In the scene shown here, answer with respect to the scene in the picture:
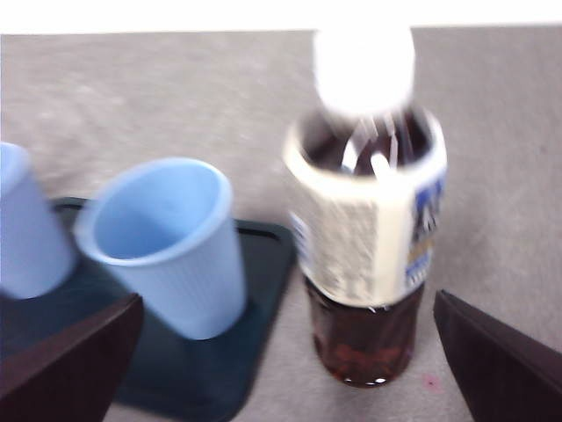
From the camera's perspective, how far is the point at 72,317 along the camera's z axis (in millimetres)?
303

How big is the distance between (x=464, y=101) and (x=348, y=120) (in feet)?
1.19

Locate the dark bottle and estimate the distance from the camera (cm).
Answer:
(369, 238), 15.6 cm

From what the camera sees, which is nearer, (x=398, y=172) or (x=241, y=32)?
(x=398, y=172)

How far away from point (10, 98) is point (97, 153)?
0.25 meters

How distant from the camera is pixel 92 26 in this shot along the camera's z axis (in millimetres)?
711

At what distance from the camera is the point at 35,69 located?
25.42 inches

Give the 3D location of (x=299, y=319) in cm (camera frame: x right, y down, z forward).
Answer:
(0.8, 7.9, 28.3)

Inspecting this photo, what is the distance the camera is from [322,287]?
0.628ft

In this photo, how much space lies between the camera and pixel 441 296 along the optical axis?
4.67 inches

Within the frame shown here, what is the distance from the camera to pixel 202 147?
1.455 ft

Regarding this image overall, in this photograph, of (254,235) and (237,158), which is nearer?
(254,235)

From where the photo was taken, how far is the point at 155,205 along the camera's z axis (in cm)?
26.7

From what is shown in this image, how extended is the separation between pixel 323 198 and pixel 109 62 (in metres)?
0.61

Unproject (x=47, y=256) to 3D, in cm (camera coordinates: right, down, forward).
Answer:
(-18.5, 3.6, 30.7)

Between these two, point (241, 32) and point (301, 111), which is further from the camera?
point (241, 32)

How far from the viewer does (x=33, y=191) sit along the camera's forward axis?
0.29m

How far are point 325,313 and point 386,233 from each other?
0.08 meters
